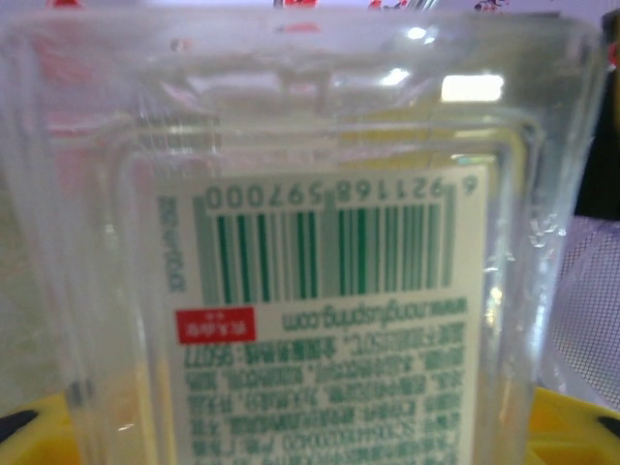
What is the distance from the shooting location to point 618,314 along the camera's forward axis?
0.305 meters

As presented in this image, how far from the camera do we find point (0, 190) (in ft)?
1.336

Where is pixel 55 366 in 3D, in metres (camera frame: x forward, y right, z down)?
(0.322, -0.217, 0.115)

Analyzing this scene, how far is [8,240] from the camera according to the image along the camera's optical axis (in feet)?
1.234

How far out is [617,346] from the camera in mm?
304

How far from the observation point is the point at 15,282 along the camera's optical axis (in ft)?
1.159

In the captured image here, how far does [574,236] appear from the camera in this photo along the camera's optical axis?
0.326 metres

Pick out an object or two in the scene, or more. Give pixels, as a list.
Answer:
- clear bottle (320,243)

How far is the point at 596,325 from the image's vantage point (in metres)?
0.317

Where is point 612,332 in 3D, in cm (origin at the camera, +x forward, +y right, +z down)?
(30.7, 24.7, 8.2)

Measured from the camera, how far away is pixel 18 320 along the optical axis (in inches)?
13.14
